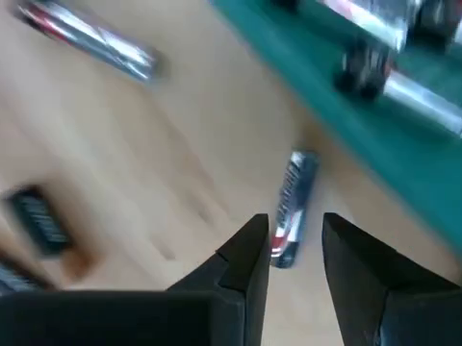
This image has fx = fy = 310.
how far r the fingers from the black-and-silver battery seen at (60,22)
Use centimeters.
11.8 cm
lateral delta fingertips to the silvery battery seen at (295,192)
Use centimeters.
right 0.2 cm
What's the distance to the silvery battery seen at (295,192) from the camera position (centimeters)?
12.9 cm
